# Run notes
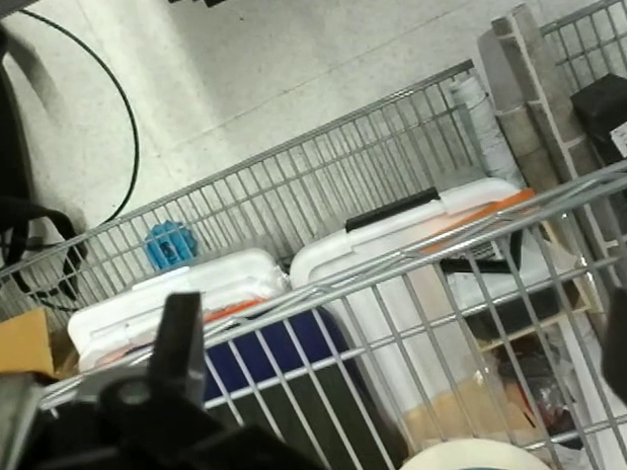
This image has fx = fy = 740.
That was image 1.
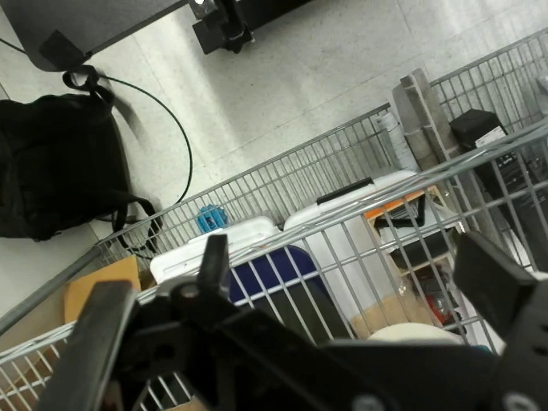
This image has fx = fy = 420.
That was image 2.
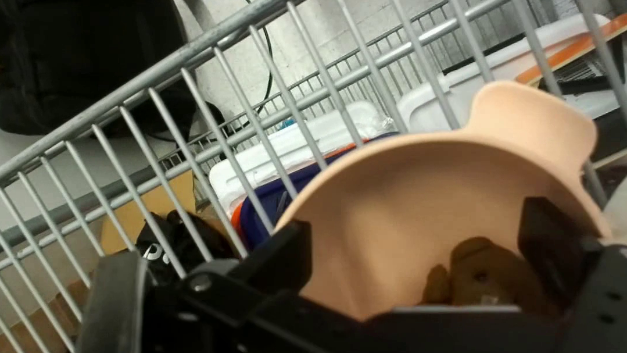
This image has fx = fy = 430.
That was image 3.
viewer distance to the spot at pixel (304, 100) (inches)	7.7
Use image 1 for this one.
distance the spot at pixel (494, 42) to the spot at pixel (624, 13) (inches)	6.8
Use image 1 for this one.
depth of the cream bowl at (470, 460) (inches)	18.0
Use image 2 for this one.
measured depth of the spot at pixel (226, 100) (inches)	42.7
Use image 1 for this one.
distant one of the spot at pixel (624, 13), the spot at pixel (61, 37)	spot at pixel (61, 37)
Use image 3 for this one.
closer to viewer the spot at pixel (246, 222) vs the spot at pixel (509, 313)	spot at pixel (509, 313)
